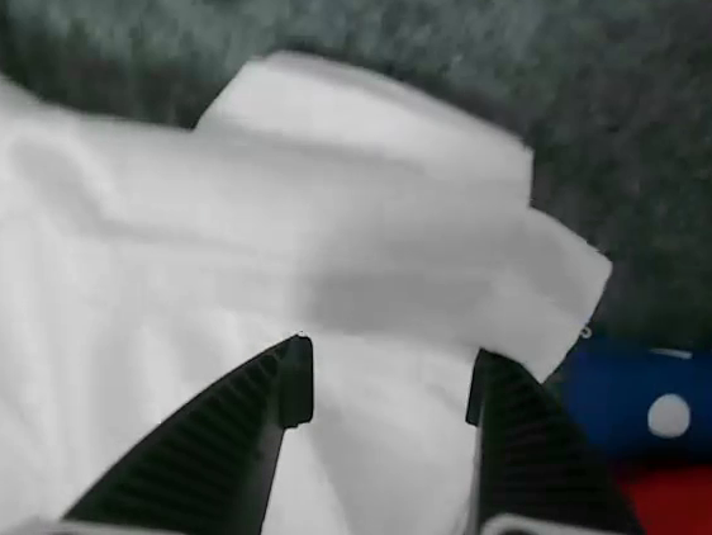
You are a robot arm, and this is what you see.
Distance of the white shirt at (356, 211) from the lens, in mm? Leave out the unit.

136

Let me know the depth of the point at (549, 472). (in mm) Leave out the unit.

88

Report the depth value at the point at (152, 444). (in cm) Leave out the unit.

9.3

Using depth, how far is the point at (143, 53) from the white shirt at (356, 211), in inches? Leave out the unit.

2.3

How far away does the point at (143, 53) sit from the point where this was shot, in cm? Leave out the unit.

12.5

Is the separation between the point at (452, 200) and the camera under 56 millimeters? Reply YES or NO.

NO

